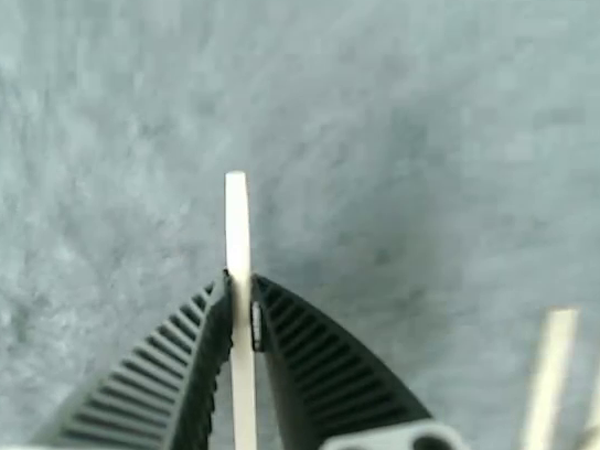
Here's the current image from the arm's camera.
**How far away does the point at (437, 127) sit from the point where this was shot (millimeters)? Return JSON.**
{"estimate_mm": 155}

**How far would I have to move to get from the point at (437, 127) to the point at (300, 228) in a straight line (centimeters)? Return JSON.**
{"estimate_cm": 5.3}

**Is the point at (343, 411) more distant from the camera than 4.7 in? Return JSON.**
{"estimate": false}

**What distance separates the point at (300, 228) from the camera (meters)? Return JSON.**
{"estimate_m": 0.148}

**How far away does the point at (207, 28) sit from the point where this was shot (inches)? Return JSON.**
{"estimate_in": 5.2}

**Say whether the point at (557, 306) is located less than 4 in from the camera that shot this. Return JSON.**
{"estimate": false}

